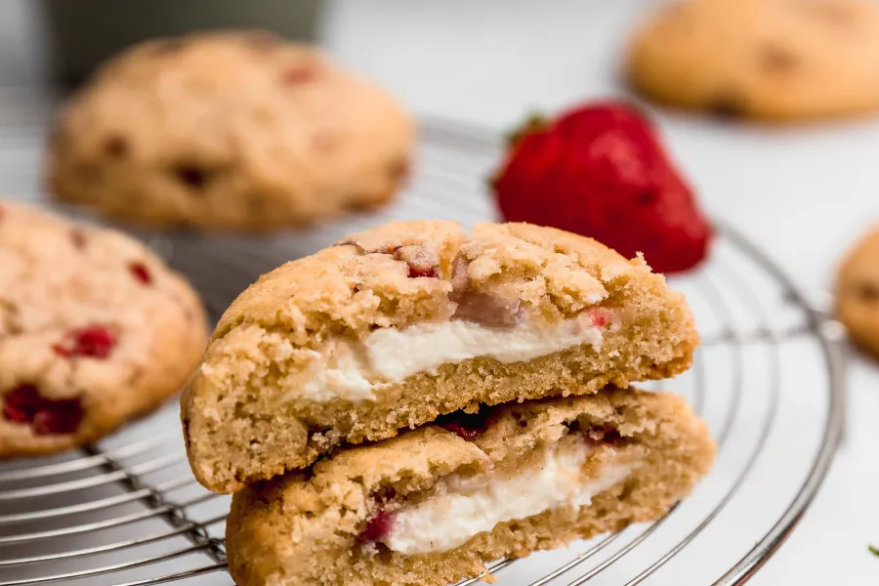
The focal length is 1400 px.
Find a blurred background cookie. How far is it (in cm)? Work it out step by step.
Location: (229, 137)
Edge pixels: (53, 140), (413, 137)
Size in the image = sqrt((413 - 53)^2 + (140 - 137)^2) = 360 px
Actual size: about 7.6 cm
Depth = focal length * actual size / size in the image = 1400 * 7.6 / 360 = 29.6 cm
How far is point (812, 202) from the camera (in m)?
0.354
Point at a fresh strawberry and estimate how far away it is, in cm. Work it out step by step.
Location: (604, 186)
Edge pixels: (512, 141), (711, 236)
Size in the image = sqrt((711 - 512)^2 + (236 - 141)^2) = 221 px
Actual size: about 4.0 cm
Depth = focal length * actual size / size in the image = 1400 * 4.0 / 221 = 25.3 cm
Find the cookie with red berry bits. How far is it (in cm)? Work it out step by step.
Location: (420, 338)
Edge pixels: (186, 393), (666, 287)
Size in the image = sqrt((666 - 186)^2 + (393 - 287)^2) = 492 px
Actual size: about 6.9 cm
Depth = focal length * actual size / size in the image = 1400 * 6.9 / 492 = 19.6 cm
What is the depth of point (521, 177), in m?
0.260
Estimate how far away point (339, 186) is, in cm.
29.2
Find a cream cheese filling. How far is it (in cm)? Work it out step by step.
Location: (434, 352)
Edge pixels: (296, 381), (615, 325)
Size in the image = sqrt((615 - 296)^2 + (381 - 325)^2) = 324 px
Actual size: about 4.6 cm
Depth = focal length * actual size / size in the image = 1400 * 4.6 / 324 = 19.9 cm
